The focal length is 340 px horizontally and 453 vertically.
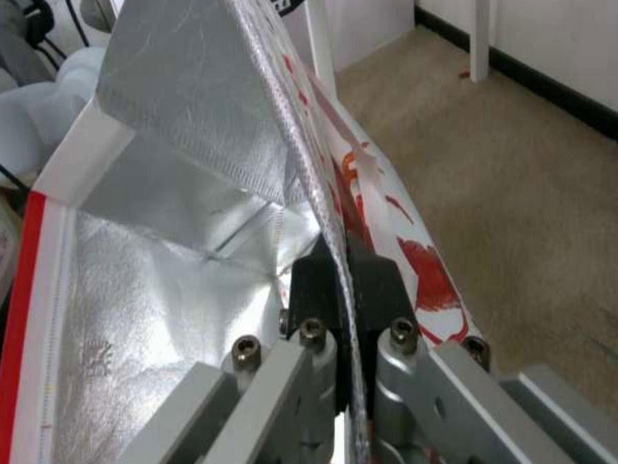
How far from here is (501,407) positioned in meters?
0.066

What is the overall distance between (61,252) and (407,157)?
3.045 feet

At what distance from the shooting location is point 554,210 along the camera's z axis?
2.500 ft

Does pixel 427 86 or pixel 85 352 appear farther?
pixel 427 86

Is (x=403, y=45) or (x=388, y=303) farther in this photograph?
(x=403, y=45)

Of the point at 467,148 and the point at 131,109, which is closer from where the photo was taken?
the point at 131,109

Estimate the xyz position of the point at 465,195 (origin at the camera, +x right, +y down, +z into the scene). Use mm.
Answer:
(408, -71, 863)

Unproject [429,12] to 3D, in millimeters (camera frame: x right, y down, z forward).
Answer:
(497, -677, 1374)

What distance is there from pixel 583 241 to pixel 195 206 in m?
0.804

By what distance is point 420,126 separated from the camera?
1.077m

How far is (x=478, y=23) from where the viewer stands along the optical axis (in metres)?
1.017

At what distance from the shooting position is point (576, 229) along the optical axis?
0.720 metres

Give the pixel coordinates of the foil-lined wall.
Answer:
(205,98)

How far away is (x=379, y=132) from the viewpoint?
112.0 cm

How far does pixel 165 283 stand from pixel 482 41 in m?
1.141

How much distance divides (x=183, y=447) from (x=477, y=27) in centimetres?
121.1

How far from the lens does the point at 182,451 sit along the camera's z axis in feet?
0.218

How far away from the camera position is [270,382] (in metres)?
0.075
